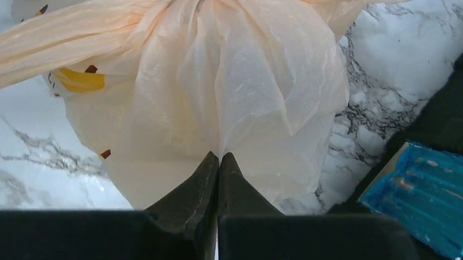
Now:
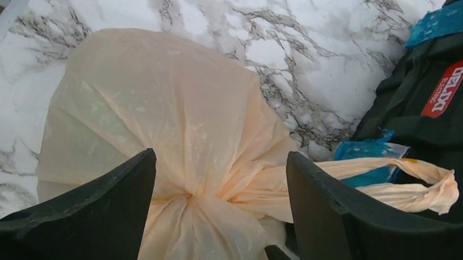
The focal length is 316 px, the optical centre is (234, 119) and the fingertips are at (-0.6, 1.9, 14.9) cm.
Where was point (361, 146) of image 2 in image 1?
[441, 161]
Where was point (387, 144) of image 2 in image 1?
out of view
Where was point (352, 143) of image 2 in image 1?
[425, 150]
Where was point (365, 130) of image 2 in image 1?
[446, 136]
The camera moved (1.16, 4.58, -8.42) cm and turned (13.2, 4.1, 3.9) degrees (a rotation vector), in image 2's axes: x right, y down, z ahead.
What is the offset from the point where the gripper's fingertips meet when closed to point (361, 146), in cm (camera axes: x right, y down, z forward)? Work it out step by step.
In image 1: (441, 161)
Lens distortion: small
Without the rotation = (441, 161) rotated by (-13.2, -4.1, -3.9) degrees = (425, 221)
Shift in y = 221 - 146 = 75 px
Pixels from centre = 221 - 119 = 102 px
Depth = (focal length * move down - pixels from centre * move ahead) / shift = (316 * 4.58 - 102 * (-8.42)) / 75 = (1447.28 - (-858.84)) / 75 = 2306.12 / 75 = 30.7 cm
Right of the camera = (x - centre x) * depth / focal length = (361 - 234) * 30.7 / 316 = 12.3 cm
Down from the camera = (y - centre y) * depth / focal length = (146 - 119) * 30.7 / 316 = 2.6 cm
From the fingertips = (right, down, depth) - fingertips = (12.3, 2.6, 30.7) - (-0.6, 1.9, 14.9) = (12.9, 0.7, 15.8) cm
Between the fingers? no
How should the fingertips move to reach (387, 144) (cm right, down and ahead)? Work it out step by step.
In image 1: out of view, so can't triangulate
Depth by eye ≈ 28.6 cm
Right of the camera ≈ 14.0 cm
Down from the camera ≈ 2.3 cm
From the fingertips = (right, down, depth) - fingertips = (14.0, 2.3, 28.6) - (-0.6, 1.9, 14.9) = (14.6, 0.4, 13.7) cm
Between the fingers? no
